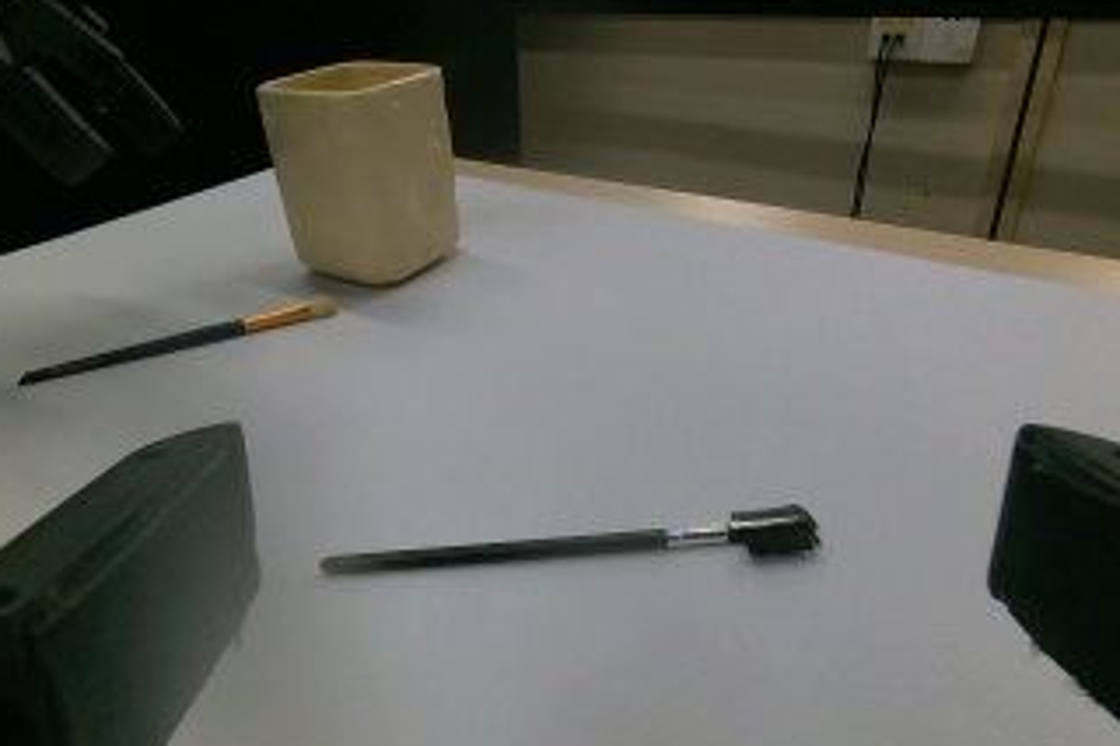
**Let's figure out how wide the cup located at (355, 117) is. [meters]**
0.097 m

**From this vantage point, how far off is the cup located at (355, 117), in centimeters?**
38.6 cm

